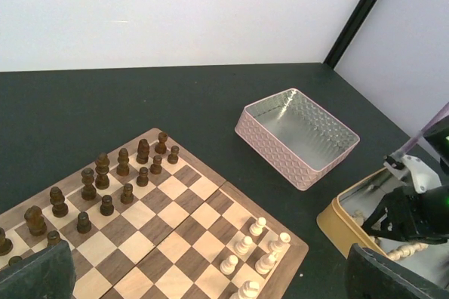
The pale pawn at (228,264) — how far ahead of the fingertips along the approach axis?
17.2 cm
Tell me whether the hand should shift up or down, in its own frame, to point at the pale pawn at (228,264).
down
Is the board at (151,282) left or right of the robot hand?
left
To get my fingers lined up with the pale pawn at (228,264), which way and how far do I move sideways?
right 1.8 cm
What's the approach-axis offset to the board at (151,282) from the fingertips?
15.0 cm
